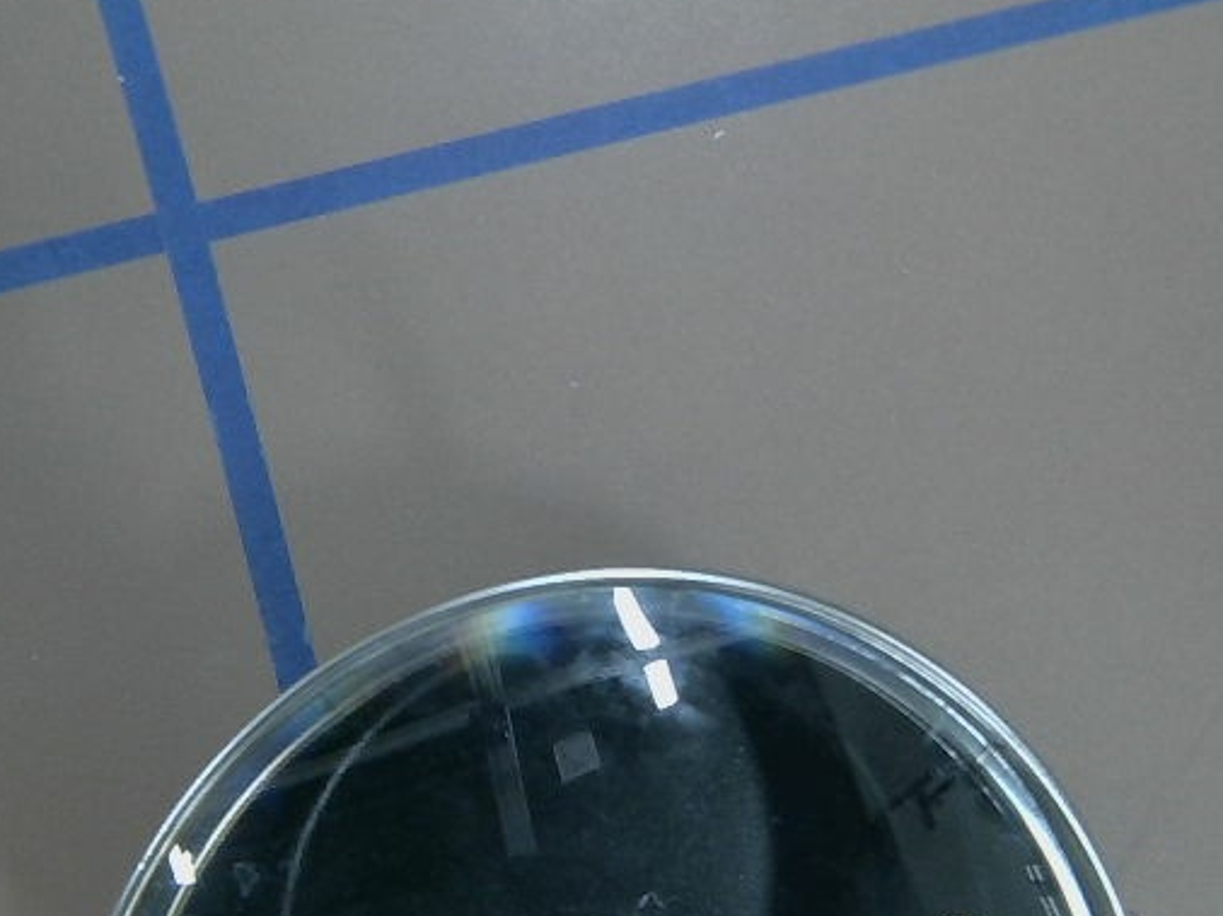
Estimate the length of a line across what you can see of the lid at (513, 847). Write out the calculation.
Actual size ≈ 18.0 cm
Endpoints: (153, 847), (1088, 847)
Size in pixels = 1088 - 153 = 935 px
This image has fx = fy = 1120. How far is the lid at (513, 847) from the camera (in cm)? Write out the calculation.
Depth = focal length · actual size / size in pixels = 1120 · 18.0 / 935 = 21.6 cm
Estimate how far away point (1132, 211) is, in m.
0.284
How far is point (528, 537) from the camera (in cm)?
27.0
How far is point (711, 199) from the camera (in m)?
0.277
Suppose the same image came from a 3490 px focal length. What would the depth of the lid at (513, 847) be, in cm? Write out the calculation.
Depth = focal length · actual size / size in pixels = 3490 · 18.0 / 935 = 67.2 cm
